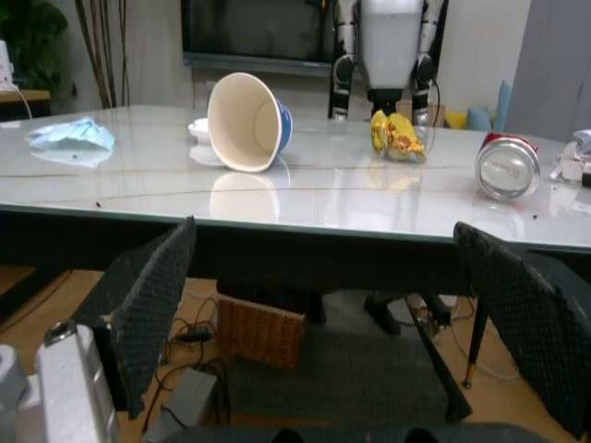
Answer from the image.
Compute the depth of the can in camera coordinates. 30.2 cm
Which one is more distant from the lens: the surface at (163, 50) or the cup? the surface at (163, 50)
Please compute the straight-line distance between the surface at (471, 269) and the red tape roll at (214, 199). not in the image
Give the pixel coordinates of the wicker basket. (263, 332)
